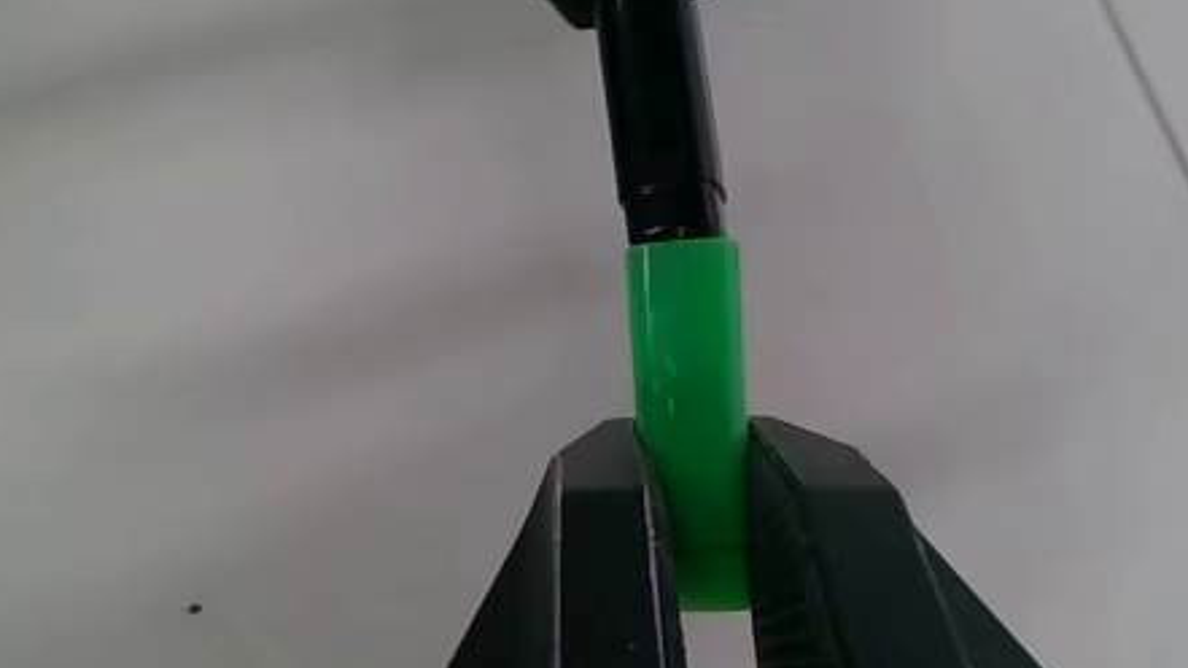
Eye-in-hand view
Input: What is the true length of the small green cap, not its size in pixels in centimetres?
Output: Estimated 3.3 centimetres.
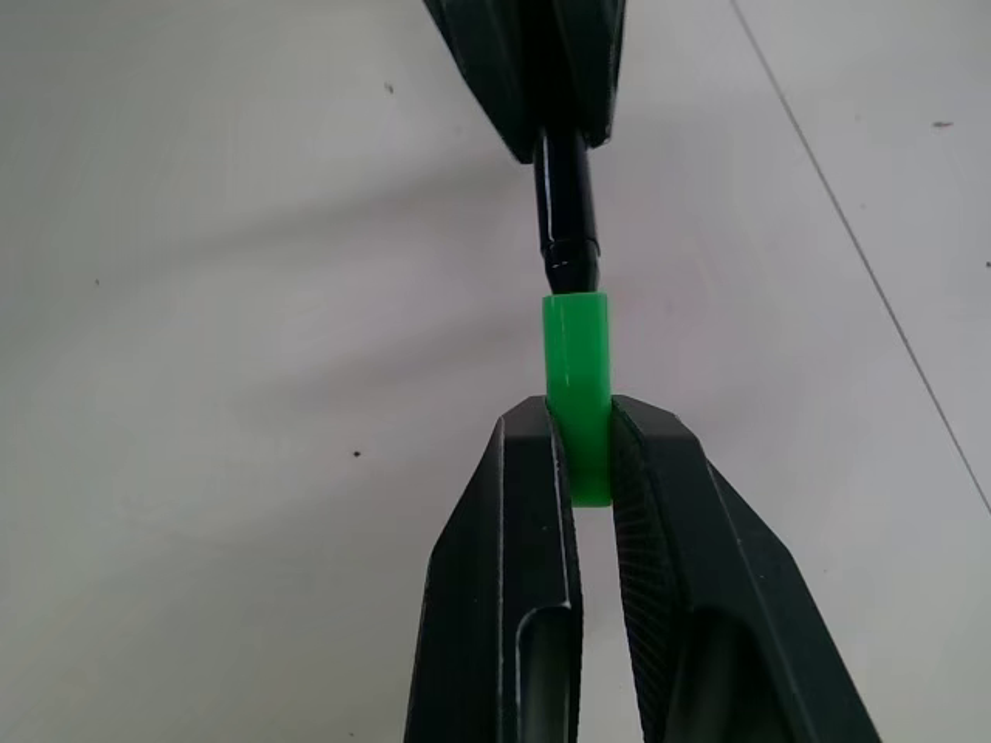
Input: What is the true length of the cap, not its size in pixels in centimetres?
Output: Estimated 3.4 centimetres.
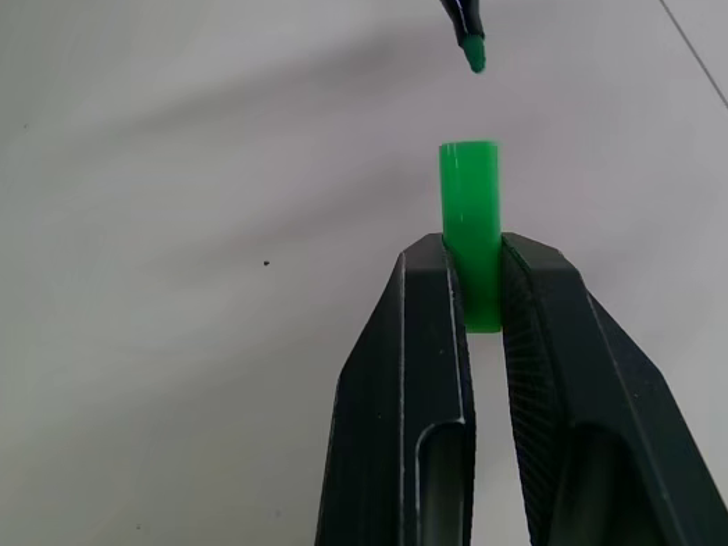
Input: What is the true length of the stubby green cap, not its size in pixels in centimetres?
Output: Estimated 3.3 centimetres.
